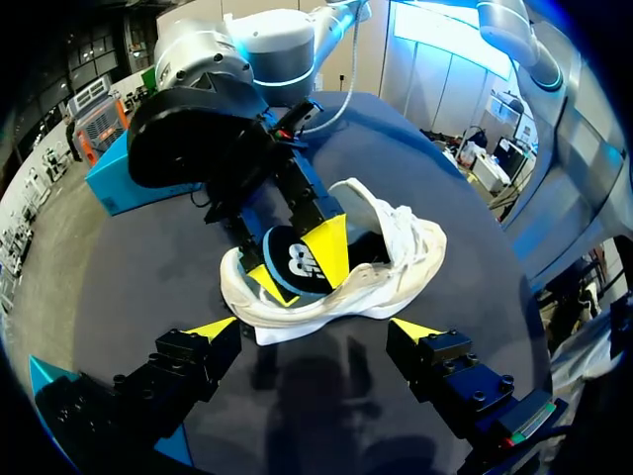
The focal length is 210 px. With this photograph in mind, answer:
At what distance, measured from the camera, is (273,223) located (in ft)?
1.085

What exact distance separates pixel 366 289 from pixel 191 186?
0.392 m

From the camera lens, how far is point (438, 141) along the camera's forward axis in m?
2.143

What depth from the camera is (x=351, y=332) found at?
9.23 inches

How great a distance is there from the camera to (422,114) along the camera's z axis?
1.887m

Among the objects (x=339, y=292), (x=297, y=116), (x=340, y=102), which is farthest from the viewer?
(x=340, y=102)

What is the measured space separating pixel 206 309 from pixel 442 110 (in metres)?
2.859

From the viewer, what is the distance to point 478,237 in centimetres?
31.8

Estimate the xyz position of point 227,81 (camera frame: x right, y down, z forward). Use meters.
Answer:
(-0.067, -0.124, 0.115)

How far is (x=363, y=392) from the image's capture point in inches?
7.54

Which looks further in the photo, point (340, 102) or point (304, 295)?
point (340, 102)

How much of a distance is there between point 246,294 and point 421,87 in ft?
8.383

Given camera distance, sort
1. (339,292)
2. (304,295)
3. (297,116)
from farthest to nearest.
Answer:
(339,292)
(304,295)
(297,116)

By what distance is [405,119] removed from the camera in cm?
62.5

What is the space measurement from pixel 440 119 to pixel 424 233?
2.684 meters

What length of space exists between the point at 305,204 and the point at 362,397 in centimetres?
21.9

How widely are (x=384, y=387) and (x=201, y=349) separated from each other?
0.223 m

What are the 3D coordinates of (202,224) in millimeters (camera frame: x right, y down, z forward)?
(-198, -32, 330)

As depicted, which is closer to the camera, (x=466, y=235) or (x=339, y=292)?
(x=339, y=292)

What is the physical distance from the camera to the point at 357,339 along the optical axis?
229 millimetres

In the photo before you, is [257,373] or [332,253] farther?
[257,373]

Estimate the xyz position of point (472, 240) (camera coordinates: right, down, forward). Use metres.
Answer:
(0.298, -0.003, 0.315)

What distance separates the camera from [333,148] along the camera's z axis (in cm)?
46.4
